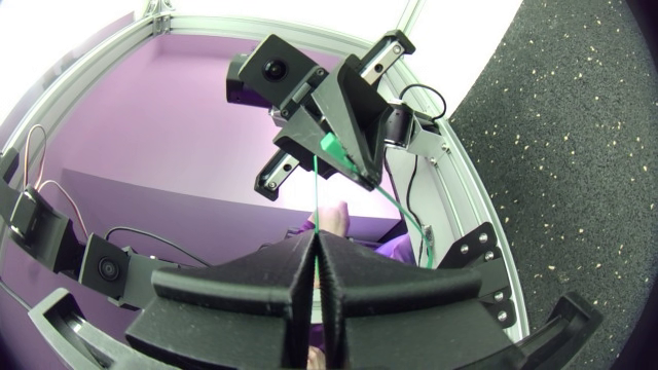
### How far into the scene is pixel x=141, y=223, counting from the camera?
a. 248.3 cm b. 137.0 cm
b. 137.0 cm

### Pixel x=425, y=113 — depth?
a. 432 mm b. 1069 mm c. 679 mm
a. 432 mm

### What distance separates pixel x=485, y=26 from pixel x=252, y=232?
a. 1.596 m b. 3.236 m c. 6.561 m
a. 1.596 m

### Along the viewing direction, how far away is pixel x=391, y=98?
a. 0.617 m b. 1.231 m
a. 0.617 m

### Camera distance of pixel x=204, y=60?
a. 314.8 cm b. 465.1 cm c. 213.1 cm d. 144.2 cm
c. 213.1 cm

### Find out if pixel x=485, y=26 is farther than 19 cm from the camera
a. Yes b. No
a. Yes

